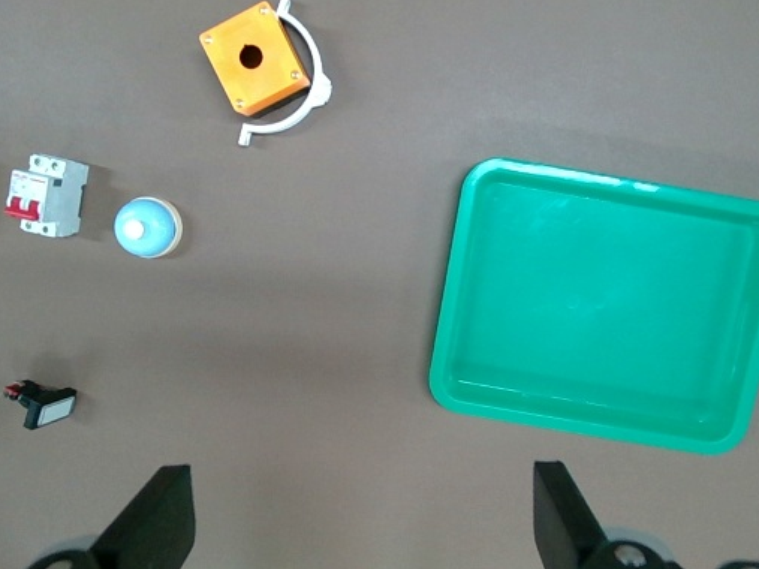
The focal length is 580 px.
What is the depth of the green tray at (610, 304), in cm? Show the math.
Actual span ≈ 25.9 cm
Edges: (590, 433), (633, 181)
Span in the image = sqrt((633 - 590)^2 + (433 - 181)^2) = 256 px
Distance = focal length * actual span / span in the image = 580 * 25.9 / 256 = 58.7 cm
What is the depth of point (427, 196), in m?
0.598
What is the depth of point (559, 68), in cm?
57.7
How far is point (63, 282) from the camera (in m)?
0.624
